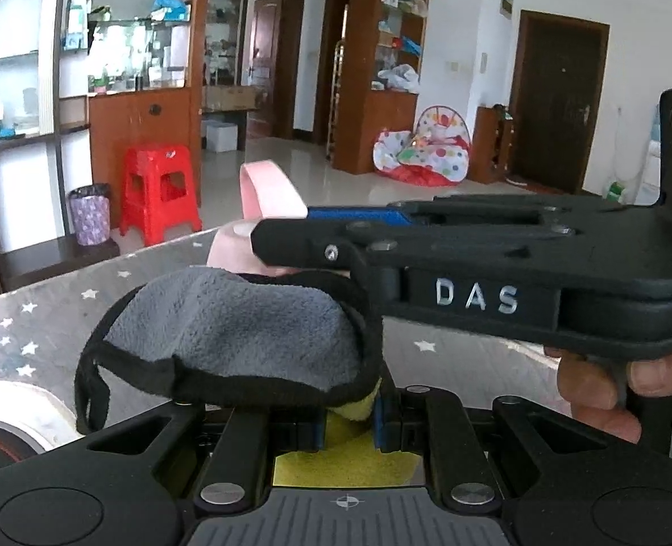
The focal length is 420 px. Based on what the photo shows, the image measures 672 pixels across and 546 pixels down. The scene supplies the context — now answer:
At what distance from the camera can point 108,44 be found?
71.69 inches

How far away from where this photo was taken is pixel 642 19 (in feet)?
9.406

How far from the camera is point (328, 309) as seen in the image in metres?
0.119

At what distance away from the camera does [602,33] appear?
3.238 m

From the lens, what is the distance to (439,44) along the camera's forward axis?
3689 mm

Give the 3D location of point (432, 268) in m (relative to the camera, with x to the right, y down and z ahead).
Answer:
(0.023, -0.001, 0.099)

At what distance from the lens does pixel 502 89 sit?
13.149 feet

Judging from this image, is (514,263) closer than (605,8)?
Yes

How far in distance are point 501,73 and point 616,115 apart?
4.315ft

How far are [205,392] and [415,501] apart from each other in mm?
60

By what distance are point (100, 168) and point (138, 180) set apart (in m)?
0.242

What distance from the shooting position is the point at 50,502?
50 mm

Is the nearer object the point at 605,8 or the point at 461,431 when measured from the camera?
the point at 461,431

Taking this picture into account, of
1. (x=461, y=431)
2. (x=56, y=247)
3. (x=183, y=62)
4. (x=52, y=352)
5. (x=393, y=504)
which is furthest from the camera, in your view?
(x=183, y=62)

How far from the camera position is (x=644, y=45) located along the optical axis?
2.975 m

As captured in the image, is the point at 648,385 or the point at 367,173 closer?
the point at 648,385

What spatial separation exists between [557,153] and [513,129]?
57.3 centimetres

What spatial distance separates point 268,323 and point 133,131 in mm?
2408

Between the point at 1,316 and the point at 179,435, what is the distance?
0.537 metres

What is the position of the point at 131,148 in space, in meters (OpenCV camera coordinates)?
(-1.113, -0.668, 2.043)

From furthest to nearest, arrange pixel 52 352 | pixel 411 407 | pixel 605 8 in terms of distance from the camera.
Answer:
pixel 605 8, pixel 52 352, pixel 411 407

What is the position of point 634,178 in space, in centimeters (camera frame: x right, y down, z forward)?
(307.2, -96.8, 351.2)

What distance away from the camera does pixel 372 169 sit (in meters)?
3.922
